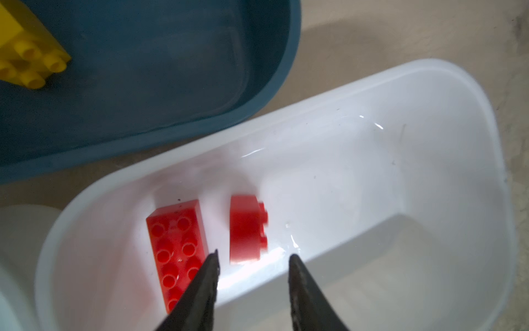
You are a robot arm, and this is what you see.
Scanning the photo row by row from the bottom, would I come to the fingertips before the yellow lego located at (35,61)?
yes
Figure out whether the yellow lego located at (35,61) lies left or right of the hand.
left
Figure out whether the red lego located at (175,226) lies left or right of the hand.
left
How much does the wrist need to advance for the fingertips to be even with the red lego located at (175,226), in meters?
0.031m
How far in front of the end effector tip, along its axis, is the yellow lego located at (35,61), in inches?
2.4in
